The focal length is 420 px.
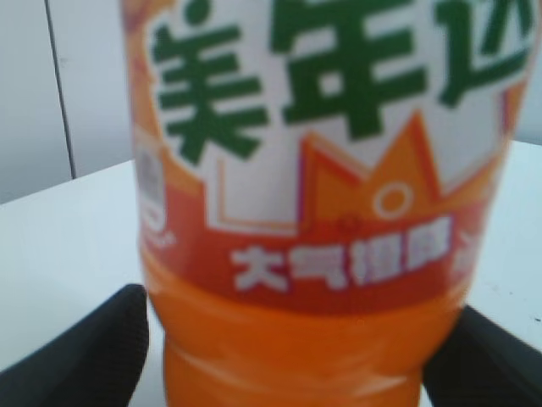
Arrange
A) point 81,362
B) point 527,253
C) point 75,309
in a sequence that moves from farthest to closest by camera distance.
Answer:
1. point 527,253
2. point 75,309
3. point 81,362

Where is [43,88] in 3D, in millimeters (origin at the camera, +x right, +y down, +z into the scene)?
(-190, -84, 351)

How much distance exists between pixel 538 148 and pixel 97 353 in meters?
0.518

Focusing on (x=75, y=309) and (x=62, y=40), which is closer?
(x=75, y=309)

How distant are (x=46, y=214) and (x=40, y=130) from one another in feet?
0.366

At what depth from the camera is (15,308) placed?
0.653 feet

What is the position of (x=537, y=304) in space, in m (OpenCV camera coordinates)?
(0.146, 0.063, 0.230)

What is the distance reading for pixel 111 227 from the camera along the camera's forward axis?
0.897 ft

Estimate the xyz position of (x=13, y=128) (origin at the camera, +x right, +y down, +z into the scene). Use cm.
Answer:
(-20.9, -5.0, 34.1)

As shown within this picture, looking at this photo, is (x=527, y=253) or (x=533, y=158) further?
(x=533, y=158)

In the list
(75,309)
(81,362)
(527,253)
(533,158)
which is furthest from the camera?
(533,158)

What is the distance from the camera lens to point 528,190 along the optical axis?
0.369 m

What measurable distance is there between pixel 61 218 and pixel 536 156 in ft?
1.507

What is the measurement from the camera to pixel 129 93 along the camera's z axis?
16.07 inches

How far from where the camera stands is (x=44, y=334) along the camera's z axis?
186 millimetres

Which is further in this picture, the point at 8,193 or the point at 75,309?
the point at 8,193

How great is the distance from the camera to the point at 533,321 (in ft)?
0.715

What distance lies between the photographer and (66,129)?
379 mm

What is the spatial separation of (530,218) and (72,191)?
0.349 m

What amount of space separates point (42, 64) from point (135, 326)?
315mm

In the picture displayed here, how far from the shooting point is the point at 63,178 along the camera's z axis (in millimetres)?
386

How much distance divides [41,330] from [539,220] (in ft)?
1.103

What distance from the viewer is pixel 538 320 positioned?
21.9 cm
